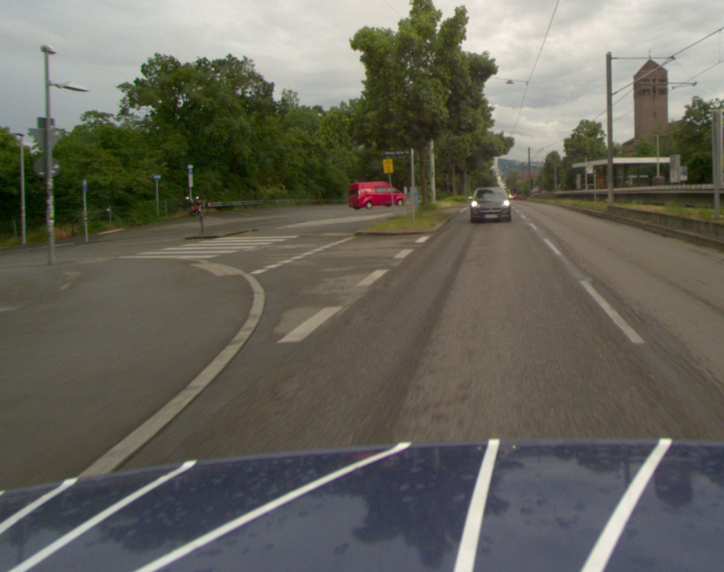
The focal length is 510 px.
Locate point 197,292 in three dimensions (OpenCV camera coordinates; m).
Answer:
(-2.65, 0.02, 9.90)

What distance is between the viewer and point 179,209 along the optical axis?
4102 cm

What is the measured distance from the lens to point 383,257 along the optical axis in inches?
489

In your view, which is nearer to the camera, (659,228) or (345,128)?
(659,228)

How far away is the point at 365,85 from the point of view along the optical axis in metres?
23.6

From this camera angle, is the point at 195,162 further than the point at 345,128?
Yes

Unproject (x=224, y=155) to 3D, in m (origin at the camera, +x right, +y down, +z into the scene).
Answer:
(-10.85, -10.84, 44.80)

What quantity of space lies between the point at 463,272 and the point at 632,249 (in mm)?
4399

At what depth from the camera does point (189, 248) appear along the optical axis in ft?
67.0

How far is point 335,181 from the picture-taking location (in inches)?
2729

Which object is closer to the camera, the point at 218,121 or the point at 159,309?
the point at 159,309

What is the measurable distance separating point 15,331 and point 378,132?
19566 millimetres

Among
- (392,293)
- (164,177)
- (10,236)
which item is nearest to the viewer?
(392,293)

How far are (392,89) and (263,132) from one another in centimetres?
2582

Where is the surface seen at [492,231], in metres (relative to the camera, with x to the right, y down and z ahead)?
(4.44, -1.74, 16.79)

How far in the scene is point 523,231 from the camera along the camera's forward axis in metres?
16.1

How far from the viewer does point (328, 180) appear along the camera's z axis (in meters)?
69.1

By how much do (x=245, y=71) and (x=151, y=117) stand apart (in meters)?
9.24

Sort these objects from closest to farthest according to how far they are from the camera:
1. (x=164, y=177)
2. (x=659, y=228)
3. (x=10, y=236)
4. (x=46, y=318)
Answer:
(x=46, y=318) < (x=659, y=228) < (x=10, y=236) < (x=164, y=177)

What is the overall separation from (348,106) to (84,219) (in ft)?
47.7

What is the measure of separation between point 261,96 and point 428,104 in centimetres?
3027

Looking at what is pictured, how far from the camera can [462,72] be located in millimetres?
23169

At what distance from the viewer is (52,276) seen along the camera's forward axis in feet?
46.6
